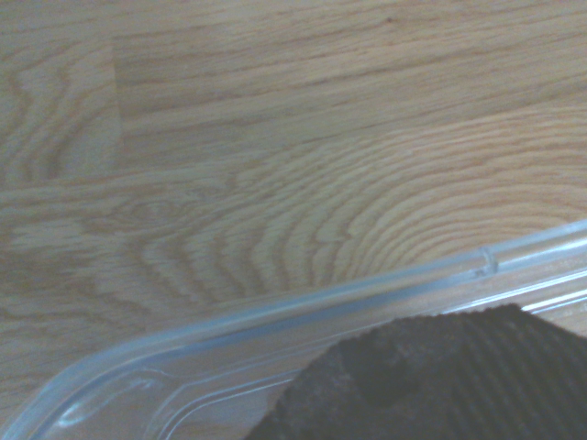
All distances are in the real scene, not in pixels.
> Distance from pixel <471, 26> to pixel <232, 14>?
10.1cm
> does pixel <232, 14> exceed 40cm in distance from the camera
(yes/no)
No
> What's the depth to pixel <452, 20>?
23.8cm
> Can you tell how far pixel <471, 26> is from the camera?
23.8cm
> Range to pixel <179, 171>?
21.0cm
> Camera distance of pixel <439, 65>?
23.2cm
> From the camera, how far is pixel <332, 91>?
22.4cm
